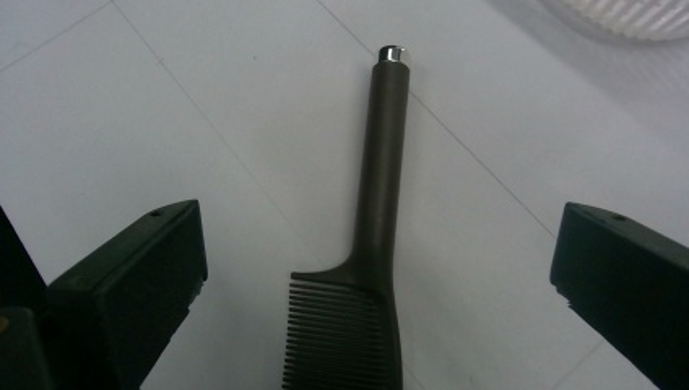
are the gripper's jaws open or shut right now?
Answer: wide open
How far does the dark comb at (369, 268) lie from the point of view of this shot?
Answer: 15.6 cm
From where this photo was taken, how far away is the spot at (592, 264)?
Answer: 8.0 cm
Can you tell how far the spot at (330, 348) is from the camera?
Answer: 15.5 cm
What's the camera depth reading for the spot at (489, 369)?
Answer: 15.4 cm
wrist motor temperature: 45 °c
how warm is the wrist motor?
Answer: the wrist motor is at 45 °c.
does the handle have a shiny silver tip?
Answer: yes, there's a shiny silver tip at the end of the handle.
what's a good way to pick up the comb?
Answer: grip it around the handle so the thin teeth don't get bent.
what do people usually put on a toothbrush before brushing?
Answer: toothpaste
